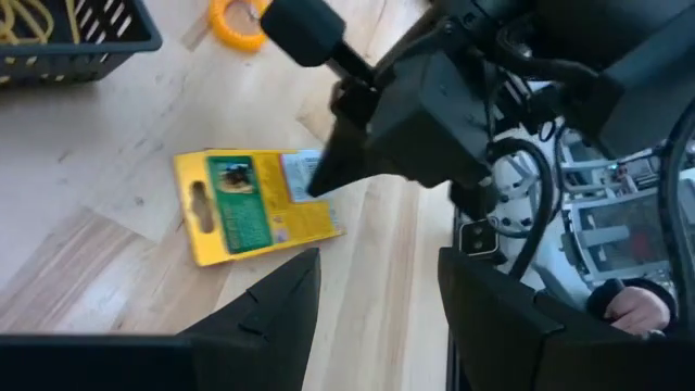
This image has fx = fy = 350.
Which direction, right or left, gets the black basket at 119,33 over to the yellow printed box at 252,212?
[A] right [B] left
=> A
With respect to the picture, does the yellow printed box at 252,212 head down or up to reach the black basket at 119,33?
[A] up [B] down
=> A
Can you tell me whether moving the gripper 2.6 in forward would bring its fingertips beyond the black basket at 119,33?
[A] Yes [B] No
=> B
